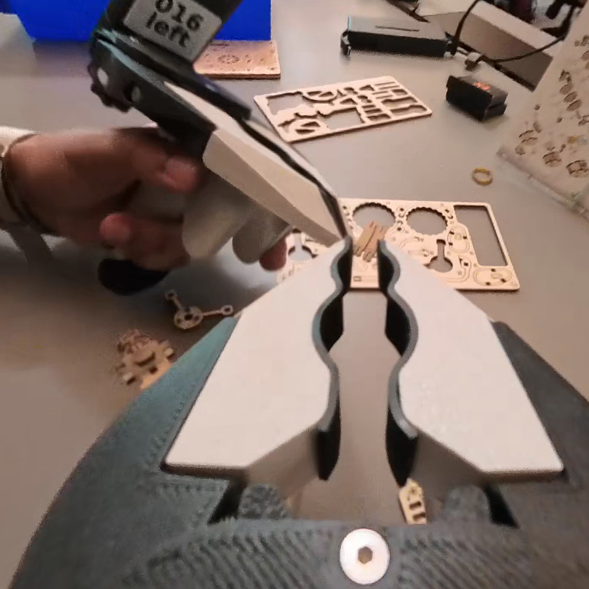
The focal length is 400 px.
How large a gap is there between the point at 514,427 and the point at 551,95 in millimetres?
340

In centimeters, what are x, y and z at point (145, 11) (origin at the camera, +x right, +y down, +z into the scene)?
(-7.0, -14.0, 21.1)

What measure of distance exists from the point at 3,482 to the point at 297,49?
1.653 feet

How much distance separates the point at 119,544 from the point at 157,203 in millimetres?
186

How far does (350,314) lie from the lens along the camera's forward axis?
0.828 ft

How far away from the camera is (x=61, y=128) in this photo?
390 millimetres

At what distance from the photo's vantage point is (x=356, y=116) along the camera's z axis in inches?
15.78

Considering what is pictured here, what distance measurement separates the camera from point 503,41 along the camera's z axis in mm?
523

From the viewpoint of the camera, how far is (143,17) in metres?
0.213

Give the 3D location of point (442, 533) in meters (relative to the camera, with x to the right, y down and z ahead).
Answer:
(0.020, 0.031, 0.051)

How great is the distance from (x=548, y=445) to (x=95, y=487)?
2.81 inches

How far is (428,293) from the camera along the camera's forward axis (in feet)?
0.323

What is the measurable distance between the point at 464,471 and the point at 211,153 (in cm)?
14.2

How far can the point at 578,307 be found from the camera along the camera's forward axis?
243 mm

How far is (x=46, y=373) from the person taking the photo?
0.796 feet

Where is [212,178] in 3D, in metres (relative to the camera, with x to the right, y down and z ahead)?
(-0.032, -0.051, 0.182)

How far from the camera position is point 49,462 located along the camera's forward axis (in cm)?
21.4
